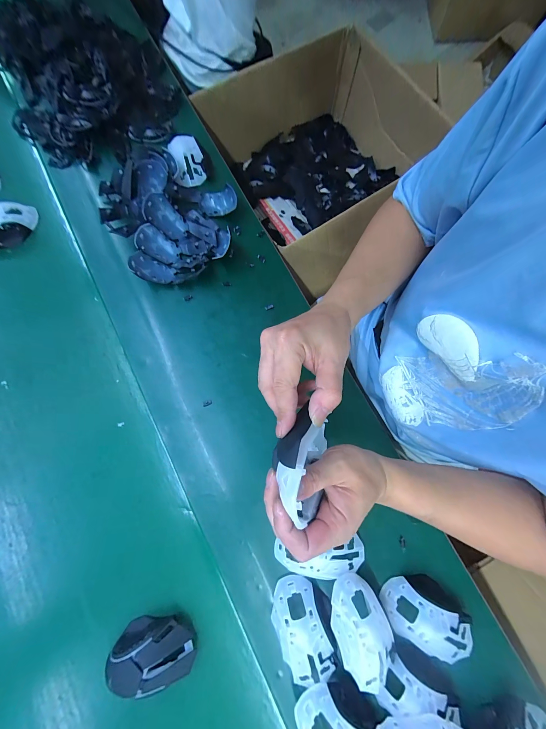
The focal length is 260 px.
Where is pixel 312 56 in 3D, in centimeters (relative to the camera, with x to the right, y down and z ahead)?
(9.4, -72.7, 62.5)

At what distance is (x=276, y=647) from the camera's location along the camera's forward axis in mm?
343

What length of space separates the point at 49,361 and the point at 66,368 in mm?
33

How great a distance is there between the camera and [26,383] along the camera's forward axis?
1.393 feet

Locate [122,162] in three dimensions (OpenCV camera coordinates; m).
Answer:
(-0.284, -0.382, 0.499)

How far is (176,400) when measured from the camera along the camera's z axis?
1.330 ft

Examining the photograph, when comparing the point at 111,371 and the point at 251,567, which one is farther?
the point at 111,371

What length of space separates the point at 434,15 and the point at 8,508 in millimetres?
2185

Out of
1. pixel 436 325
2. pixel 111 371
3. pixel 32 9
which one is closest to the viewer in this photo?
pixel 436 325

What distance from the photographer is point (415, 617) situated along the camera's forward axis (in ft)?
1.076

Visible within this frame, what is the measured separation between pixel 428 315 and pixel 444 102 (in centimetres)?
146.9

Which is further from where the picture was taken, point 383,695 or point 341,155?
point 341,155

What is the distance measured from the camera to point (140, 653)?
1.055 feet

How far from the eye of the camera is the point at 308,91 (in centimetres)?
71.1

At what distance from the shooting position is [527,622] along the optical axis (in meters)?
0.517

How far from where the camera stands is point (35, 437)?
407 millimetres

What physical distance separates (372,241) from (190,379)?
0.325 meters

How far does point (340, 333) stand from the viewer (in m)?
0.261

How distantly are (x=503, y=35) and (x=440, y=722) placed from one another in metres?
2.138

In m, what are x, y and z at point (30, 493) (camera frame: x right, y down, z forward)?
(-0.357, 0.190, 0.390)

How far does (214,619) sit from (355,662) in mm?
179

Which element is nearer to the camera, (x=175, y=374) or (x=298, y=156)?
(x=175, y=374)

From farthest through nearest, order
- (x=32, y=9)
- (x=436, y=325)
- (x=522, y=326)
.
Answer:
(x=32, y=9)
(x=436, y=325)
(x=522, y=326)
